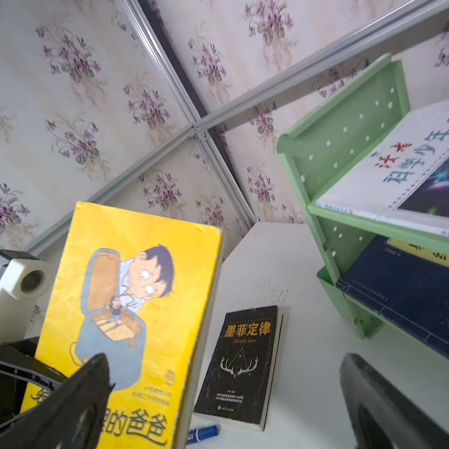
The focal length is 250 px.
**Would the yellow cartoon-man book at 129,306 need a longer hook than the black antler book at 234,395 to pull it in to the camera?**
no

**For the black antler book at 234,395 to have a smaller x coordinate than the yellow cartoon-man book at 129,306, which way must the x-axis increase across the image: right or left?**
left

**After rotating the image 180 degrees, is the black antler book at 234,395 on the right or left of the yellow cartoon-man book at 129,306?**
left

**Does the black antler book at 234,395 fall short of being as close to the camera as the yellow cartoon-man book at 129,306?**
yes

